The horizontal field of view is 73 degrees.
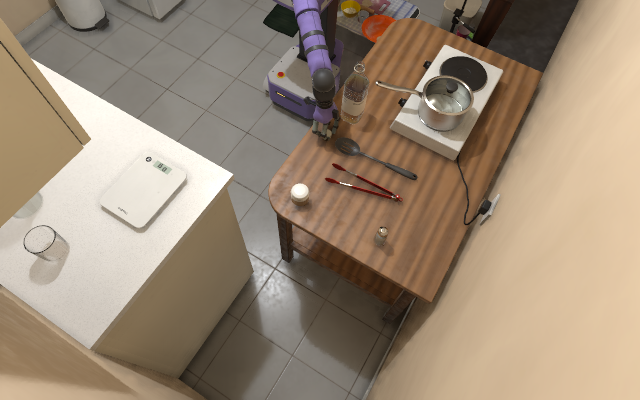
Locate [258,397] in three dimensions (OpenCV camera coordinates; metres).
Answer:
(-0.271, 0.870, 1.904)

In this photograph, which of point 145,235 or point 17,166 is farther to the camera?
point 145,235

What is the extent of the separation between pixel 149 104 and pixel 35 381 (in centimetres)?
225.9

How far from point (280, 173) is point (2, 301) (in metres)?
0.88

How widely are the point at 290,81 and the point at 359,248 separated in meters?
1.30

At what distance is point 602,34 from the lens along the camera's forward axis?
1.16 metres

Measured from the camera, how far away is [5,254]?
47.99 inches

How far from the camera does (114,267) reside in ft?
3.98

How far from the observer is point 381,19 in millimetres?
2605

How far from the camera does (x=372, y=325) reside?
2.06 m

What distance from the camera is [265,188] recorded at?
2.37 meters

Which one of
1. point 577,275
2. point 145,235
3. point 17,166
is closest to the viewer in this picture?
point 577,275

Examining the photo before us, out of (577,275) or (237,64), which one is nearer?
(577,275)

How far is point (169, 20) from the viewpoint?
115.13 inches

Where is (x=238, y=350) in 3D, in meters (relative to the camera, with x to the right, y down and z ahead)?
(-0.375, 0.693, 1.989)

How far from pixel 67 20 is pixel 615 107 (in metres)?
3.14

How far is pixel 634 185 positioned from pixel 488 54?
1.54m

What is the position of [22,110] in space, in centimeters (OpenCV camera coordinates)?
(-42.6, -12.8, 61.9)

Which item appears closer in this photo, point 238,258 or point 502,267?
point 502,267

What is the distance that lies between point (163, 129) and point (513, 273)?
2228 millimetres

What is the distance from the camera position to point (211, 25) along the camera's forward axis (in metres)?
2.92

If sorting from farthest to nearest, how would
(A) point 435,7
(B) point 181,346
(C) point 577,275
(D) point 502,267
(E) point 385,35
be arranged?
1. (A) point 435,7
2. (E) point 385,35
3. (B) point 181,346
4. (D) point 502,267
5. (C) point 577,275

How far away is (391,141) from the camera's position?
1.64 meters
